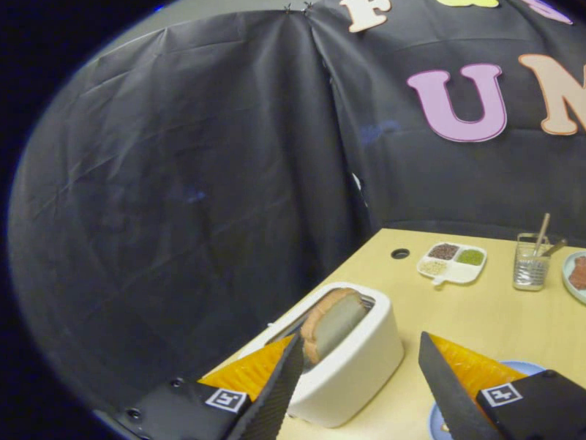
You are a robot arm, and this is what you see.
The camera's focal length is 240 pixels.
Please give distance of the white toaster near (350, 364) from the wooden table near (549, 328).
About 0.393 metres.

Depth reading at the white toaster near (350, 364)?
Looks like 0.212 metres.

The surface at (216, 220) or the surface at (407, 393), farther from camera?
The surface at (216, 220) is the farther one.

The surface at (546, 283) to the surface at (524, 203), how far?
Estimated: 0.387 metres.

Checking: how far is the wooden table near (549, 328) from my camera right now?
0.192 metres or so.

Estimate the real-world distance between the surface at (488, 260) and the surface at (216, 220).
I get 0.764 metres.

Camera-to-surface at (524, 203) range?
I'd estimate 0.510 metres.

